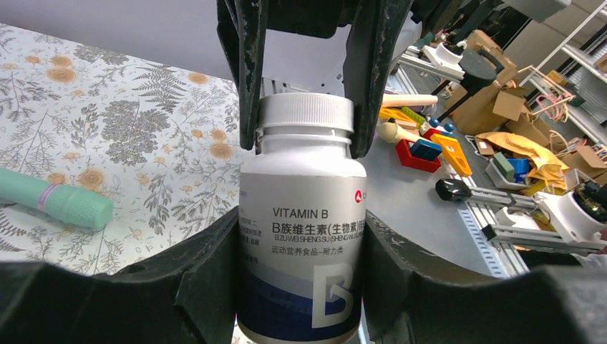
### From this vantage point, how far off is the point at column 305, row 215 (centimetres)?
10.1

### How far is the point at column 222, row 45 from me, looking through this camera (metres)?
0.151

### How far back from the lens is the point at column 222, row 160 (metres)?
0.546

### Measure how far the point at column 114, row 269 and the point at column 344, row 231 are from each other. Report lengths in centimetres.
37.1

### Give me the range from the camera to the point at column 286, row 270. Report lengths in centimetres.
10.1

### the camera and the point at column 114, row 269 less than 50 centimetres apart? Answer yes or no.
Yes

